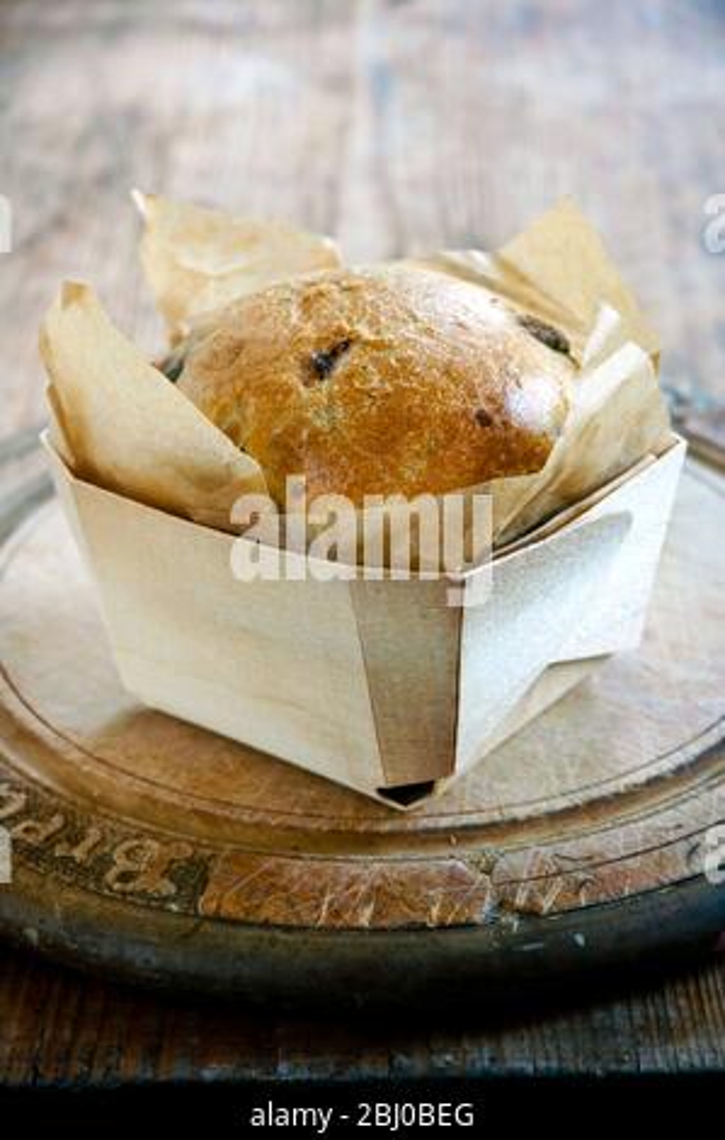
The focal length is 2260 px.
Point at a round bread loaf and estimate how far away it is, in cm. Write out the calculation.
Location: (381, 382)
Edge pixels: (173, 367), (566, 396)
Size in the image = √((566 − 173)² + (396 − 367)²) = 394 px
True size ≈ 10.8 cm
Depth = focal length × true size / size in the image = 2260 × 10.8 / 394 = 61.9 cm
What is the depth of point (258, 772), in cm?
64.0
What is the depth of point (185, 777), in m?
0.637
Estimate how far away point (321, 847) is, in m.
0.610
